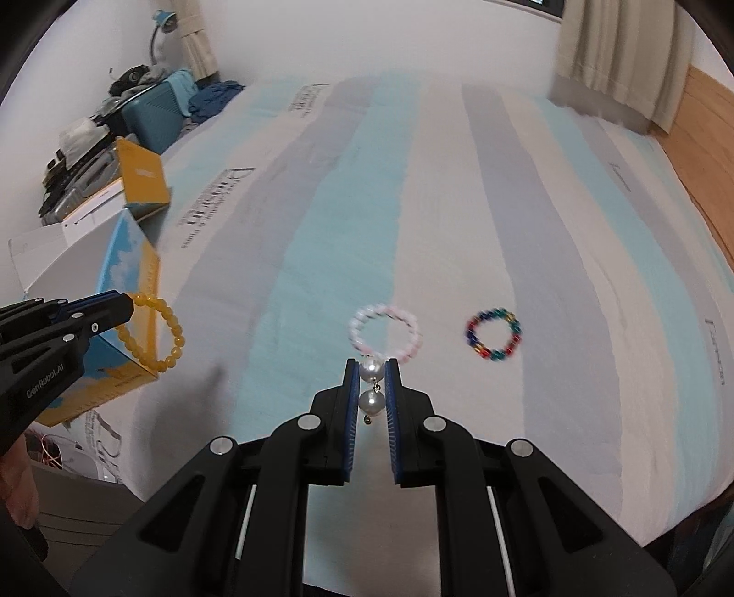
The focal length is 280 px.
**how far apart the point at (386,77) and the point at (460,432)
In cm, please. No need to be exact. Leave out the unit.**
115

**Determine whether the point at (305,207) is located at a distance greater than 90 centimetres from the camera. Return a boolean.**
False

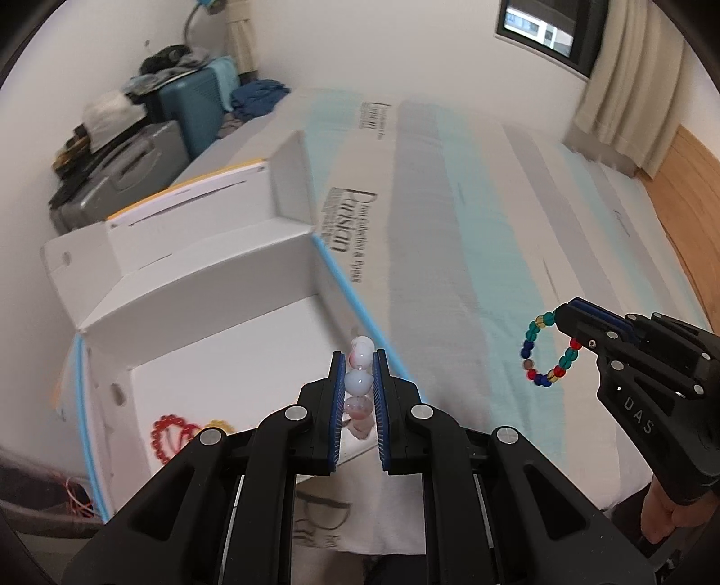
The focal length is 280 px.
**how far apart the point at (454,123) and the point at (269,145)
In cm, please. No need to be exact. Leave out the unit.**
68

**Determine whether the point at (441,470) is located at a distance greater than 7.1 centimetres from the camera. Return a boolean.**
False

